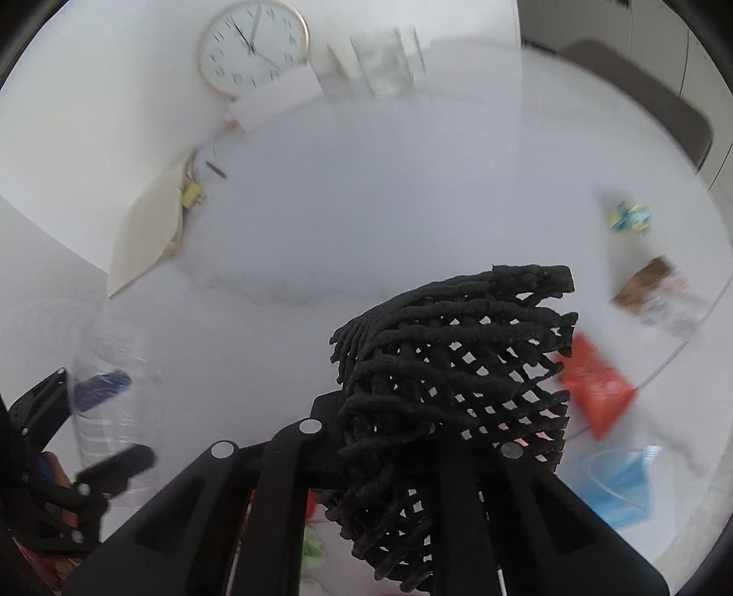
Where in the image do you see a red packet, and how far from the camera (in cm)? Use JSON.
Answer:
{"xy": [596, 390], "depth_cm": 14.2}

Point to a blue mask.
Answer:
[619,482]

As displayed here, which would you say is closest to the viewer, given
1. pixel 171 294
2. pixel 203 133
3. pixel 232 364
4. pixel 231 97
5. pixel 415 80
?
pixel 232 364

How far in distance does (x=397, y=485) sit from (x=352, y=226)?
244 mm

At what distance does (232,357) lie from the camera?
25.5 centimetres

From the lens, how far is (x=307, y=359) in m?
0.234

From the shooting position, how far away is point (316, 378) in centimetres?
22.5

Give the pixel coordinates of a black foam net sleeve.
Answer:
[458, 367]

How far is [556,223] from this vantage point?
218 mm

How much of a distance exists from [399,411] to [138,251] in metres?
0.536

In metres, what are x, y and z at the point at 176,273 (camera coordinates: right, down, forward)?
(-0.269, -0.041, 0.334)

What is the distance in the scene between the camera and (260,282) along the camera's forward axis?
0.280 metres

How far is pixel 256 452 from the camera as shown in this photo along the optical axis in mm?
71

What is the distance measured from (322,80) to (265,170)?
0.985 feet

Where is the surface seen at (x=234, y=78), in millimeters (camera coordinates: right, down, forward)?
(-288, -491, 420)

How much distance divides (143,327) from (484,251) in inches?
17.61

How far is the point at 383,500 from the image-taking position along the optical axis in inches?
2.71

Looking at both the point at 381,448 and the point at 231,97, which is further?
the point at 231,97

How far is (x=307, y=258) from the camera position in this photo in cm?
27.5

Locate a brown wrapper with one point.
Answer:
[651,289]

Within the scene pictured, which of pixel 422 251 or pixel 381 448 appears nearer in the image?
pixel 381 448
